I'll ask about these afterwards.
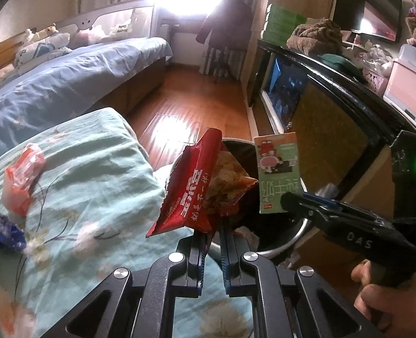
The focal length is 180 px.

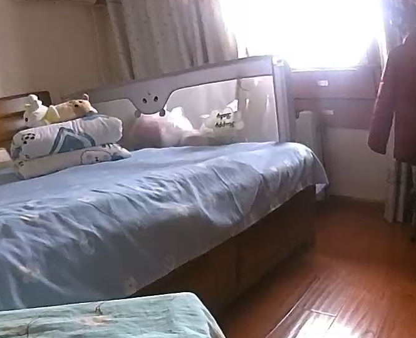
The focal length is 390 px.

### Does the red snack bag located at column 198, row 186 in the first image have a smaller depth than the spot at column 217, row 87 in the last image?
Yes

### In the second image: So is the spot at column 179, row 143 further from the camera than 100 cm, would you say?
Yes

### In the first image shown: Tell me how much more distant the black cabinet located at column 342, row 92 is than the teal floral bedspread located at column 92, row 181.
11.2 cm

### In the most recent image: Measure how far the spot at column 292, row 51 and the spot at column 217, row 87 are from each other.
69.2 cm

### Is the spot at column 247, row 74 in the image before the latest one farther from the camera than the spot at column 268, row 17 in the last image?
No

